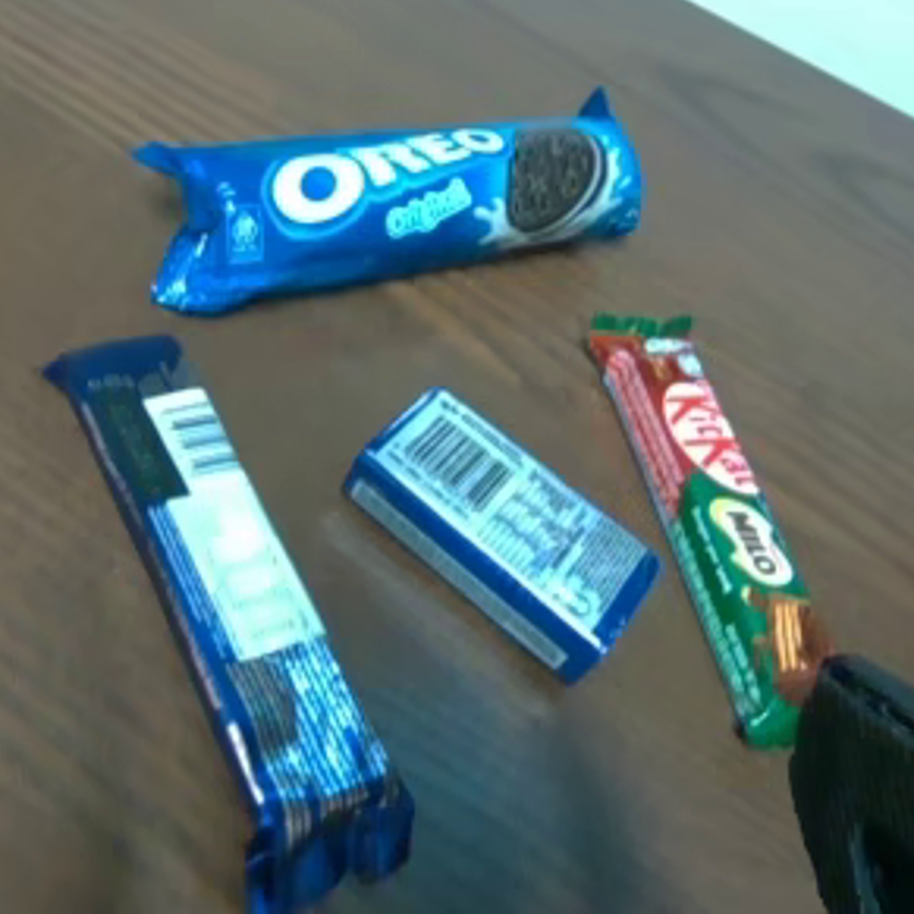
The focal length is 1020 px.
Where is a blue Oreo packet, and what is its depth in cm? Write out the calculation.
Location: (347, 208)
Edge pixels: (384, 130), (401, 273)
Size in pixels = √((401 - 384)² + (273 - 130)²) = 144 px
Physical size ≈ 4.5 cm
Depth = focal length × physical size / size in pixels = 1020 × 4.5 / 144 = 31.9 cm
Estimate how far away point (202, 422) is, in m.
0.256
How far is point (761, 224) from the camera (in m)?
0.432
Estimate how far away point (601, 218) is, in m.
0.358
